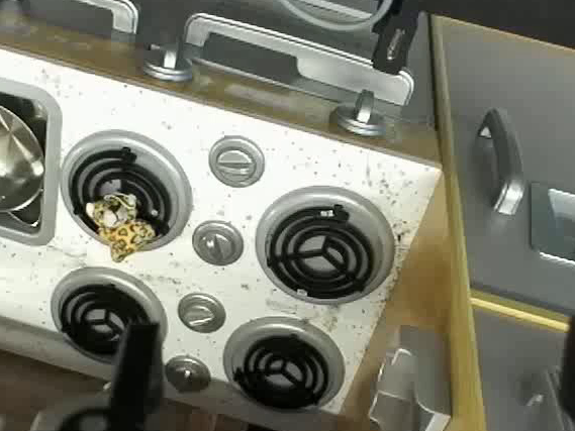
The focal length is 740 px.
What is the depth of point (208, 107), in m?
0.659
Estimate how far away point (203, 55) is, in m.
0.718
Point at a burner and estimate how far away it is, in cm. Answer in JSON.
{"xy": [323, 228], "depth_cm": 69.5}
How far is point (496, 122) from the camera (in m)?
0.673
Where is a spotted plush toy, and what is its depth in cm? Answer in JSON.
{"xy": [125, 231], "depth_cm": 73.0}
